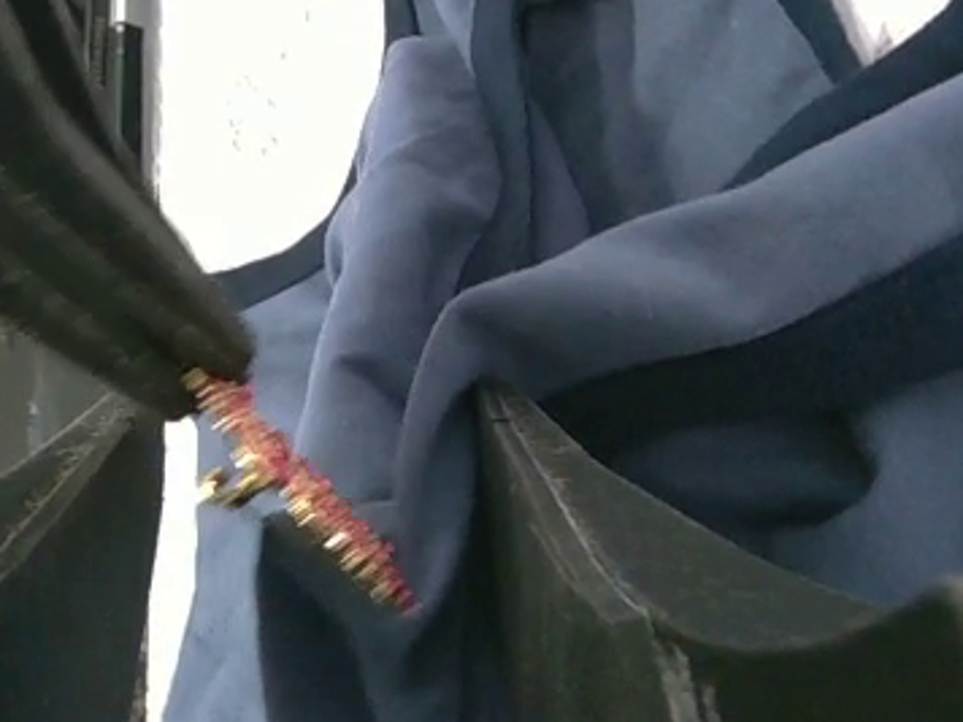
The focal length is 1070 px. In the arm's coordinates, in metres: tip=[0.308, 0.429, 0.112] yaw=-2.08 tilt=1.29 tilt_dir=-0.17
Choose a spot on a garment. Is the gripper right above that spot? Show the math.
Garment: pixel (523, 179)
Going straight down, the gripper lands at: (404, 414)
Error right in the image: about -0.015 m, after correcting for the viewing angle (in raw pixels, the point is right of the landing spot)
Error up in the image: about 0.052 m
Image right, in the arm's axes = (cos(yaw), sin(yaw)) = (cos(-2.08), sin(-2.08)) = (-0.487, -0.873)
Image up, in the arm's axes = (-sin(yaw), cos(yaw)) = (0.873, -0.487)
Move = error right * image right + error up * image up = -0.015 * (-0.487, -0.873) + 0.052 * (0.873, -0.487) = (0.053, -0.012) m
New position = tip + move = (0.308, 0.429) + (0.053, -0.012) = (0.361, 0.417) m
Length of the move = sqrt(0.053^2 + (-0.012)^2) = 0.054 m
Lined up (within 0.02 m)? 0.054 >= 0.02, so no
